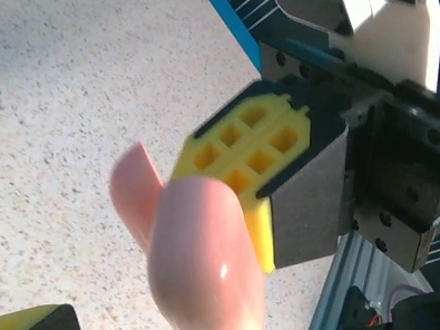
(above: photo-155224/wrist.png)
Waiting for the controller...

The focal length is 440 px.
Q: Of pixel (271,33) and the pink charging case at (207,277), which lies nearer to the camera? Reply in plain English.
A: The pink charging case at (207,277), I think.
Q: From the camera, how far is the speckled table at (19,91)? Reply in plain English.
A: Close to 37.3 cm.
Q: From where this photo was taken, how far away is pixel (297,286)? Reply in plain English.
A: Pixel (297,286) sits about 52.1 cm away.
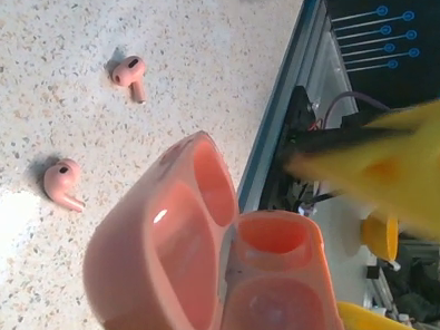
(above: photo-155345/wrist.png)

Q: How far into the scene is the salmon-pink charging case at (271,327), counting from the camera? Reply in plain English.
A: The salmon-pink charging case at (271,327) sits about 6.8 cm away.
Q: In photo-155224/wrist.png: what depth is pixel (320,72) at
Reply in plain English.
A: About 16.7 cm.
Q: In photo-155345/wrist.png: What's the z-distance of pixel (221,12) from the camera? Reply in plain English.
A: 41.1 cm, roughly.
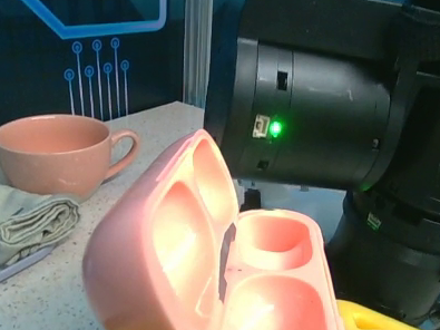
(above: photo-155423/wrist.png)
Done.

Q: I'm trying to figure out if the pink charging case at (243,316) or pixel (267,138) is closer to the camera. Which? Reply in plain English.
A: The pink charging case at (243,316) is nearer the lens.
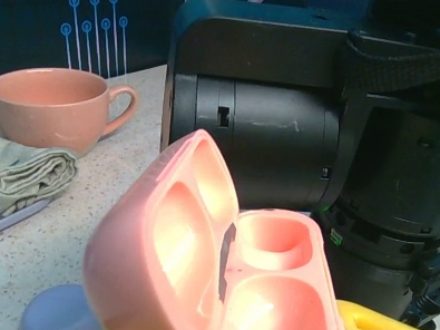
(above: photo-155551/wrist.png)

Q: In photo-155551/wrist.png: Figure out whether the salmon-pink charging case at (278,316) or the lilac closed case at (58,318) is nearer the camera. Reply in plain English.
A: The salmon-pink charging case is the nearer one.
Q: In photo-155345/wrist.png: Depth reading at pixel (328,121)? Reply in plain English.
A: I'd say 68.9 cm.
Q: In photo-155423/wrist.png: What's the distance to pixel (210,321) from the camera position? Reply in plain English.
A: Approximately 6.1 cm.
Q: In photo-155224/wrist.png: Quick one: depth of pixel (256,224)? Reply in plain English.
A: Looks like 13.6 cm.
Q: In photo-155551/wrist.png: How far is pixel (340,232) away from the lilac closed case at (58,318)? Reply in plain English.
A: I'd say 19.9 cm.
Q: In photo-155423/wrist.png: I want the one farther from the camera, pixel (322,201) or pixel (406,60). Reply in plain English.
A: Pixel (322,201) sits farther back.
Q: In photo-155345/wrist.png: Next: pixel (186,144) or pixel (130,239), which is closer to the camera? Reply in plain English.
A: It's pixel (130,239).
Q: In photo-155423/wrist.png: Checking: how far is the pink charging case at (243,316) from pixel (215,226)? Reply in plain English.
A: The distance is about 2.1 cm.
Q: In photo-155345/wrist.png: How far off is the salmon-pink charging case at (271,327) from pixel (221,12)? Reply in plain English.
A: ~38.2 cm
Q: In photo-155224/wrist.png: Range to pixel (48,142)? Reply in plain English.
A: The camera is 37.1 cm from pixel (48,142).
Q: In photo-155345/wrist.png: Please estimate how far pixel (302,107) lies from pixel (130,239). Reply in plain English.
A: Best guess: 52.9 cm.
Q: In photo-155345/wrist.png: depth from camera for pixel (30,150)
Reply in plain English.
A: It's about 23.6 cm away.
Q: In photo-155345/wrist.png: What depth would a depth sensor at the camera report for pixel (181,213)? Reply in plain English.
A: About 7.3 cm.
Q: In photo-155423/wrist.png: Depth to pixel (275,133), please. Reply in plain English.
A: Approximately 13.2 cm.
